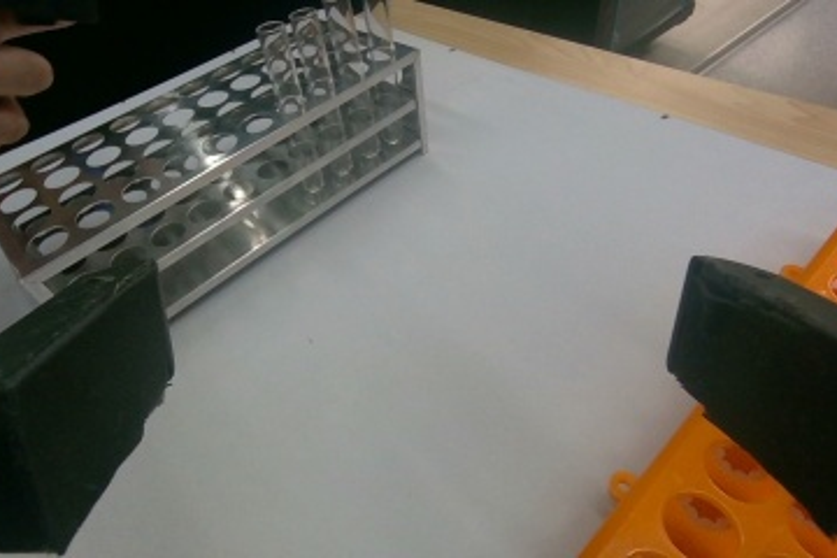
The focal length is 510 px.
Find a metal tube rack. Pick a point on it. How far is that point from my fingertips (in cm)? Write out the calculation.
Where the fingertips would meet: pixel (422, 308), depth ≈ 11.2 cm
Metal tube rack: pixel (187, 184), depth ≈ 24.6 cm
Forward = object depth − fingertip depth = 24.6 − 11.2 = 13.4 cm
Right of the fingertips ≈ -10.4 cm
Down from the fingertips ≈ -5.2 cm
Total distance = √(forward² + right² + down²) = √(13.4² + (-10.4)² + (-5.2)²) = 17.7 cm
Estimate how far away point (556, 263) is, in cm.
27.2
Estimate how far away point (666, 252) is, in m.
0.27
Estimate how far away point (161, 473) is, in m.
0.22
